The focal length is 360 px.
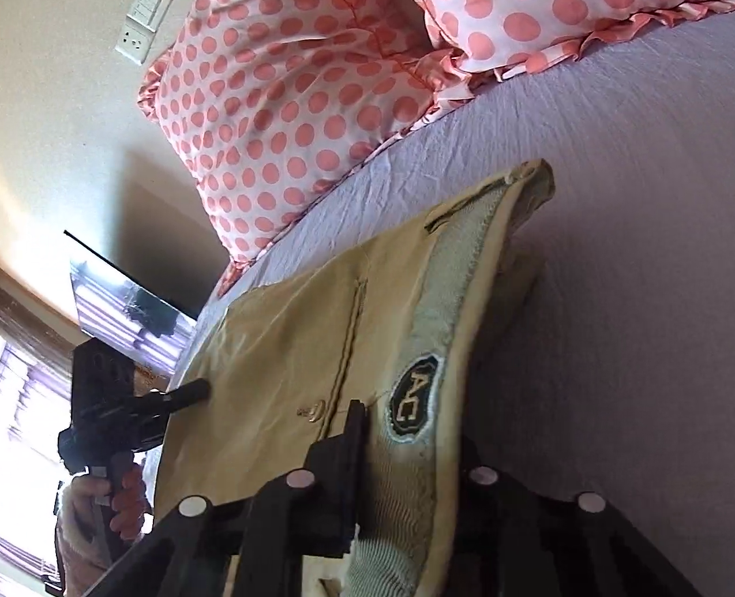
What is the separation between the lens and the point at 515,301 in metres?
0.129

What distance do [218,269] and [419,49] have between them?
2.890 feet

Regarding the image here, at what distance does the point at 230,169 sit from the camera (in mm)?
461

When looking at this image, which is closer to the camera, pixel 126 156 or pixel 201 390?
pixel 201 390

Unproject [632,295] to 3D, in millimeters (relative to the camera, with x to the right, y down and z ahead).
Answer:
(87, -3, 94)

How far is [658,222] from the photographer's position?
0.313ft

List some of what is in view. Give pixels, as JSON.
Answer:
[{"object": "pocket button", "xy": [312, 410]}]

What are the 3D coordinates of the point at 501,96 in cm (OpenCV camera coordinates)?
(10.6, -16.9, 24.4)

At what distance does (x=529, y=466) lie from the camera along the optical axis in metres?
0.093

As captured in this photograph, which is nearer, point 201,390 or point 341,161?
point 201,390

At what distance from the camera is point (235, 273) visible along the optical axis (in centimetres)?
59.9

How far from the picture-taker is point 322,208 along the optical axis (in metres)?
0.416

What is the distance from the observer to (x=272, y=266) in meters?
0.452

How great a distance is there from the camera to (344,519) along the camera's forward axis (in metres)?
0.069

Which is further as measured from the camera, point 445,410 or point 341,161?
point 341,161

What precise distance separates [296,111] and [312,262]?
0.201 m

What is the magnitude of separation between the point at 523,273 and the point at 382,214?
6.26 inches

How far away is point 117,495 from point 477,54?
49.8cm
